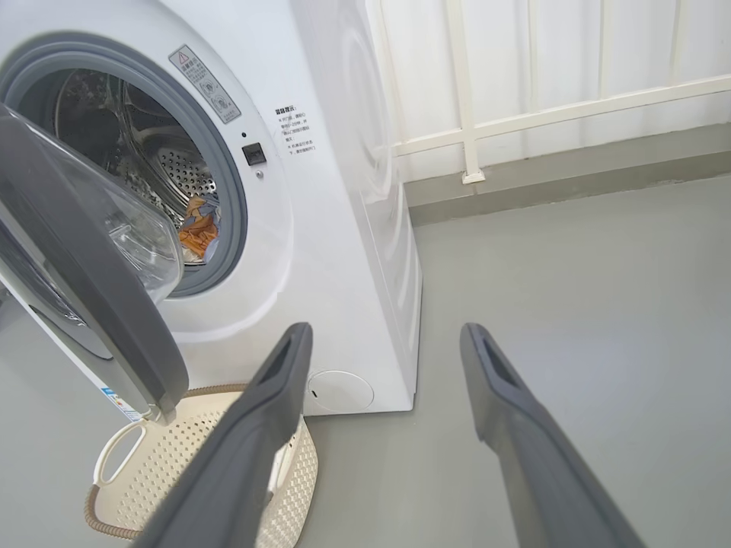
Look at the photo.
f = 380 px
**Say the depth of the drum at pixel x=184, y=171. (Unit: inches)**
approx. 29.5 inches

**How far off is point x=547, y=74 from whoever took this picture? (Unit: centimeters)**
approx. 101.7 centimeters

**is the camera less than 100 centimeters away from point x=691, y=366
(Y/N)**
Y

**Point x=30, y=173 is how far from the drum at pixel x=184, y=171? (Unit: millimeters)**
approx. 574 millimeters

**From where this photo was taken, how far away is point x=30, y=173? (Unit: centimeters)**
approx. 21.9 centimeters

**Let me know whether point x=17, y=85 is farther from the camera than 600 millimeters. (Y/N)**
N

